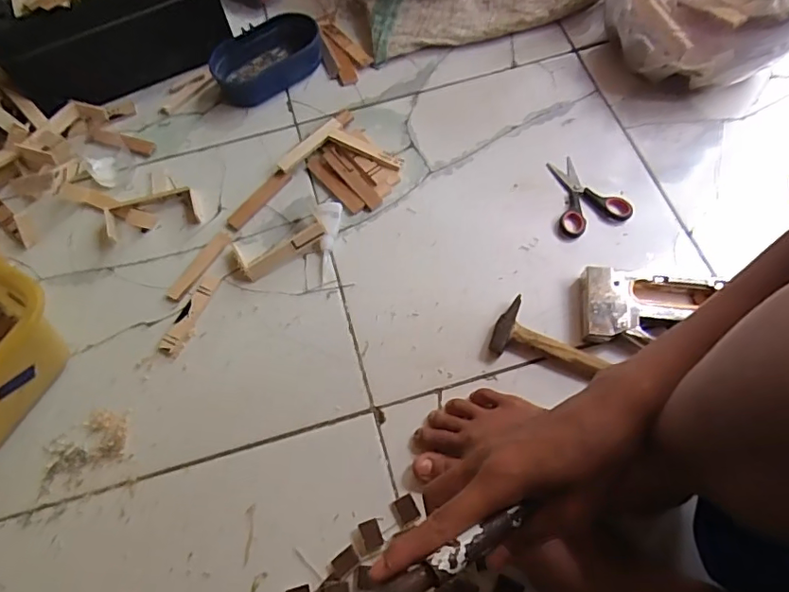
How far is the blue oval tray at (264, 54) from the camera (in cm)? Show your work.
Edges: (217, 84), (319, 30)
Physical size across the view ≈ 15.6 cm
Size in pixels = sqrt((319 - 217)^2 + (84 - 30)^2) = 115 px
Focal length ≈ 530 px
Distance from the camera = focal length * physical size / size in pixels = 530 * 15.6 / 115 = 71.9 cm
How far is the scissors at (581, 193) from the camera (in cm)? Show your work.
Edges: (549, 163), (572, 239)
Physical size across the view ≈ 9.5 cm
Size in pixels = sqrt((572 - 549)^2 + (239 - 163)^2) = 79 px
Distance from the camera = focal length * physical size / size in pixels = 530 * 9.5 / 79 = 63.7 cm
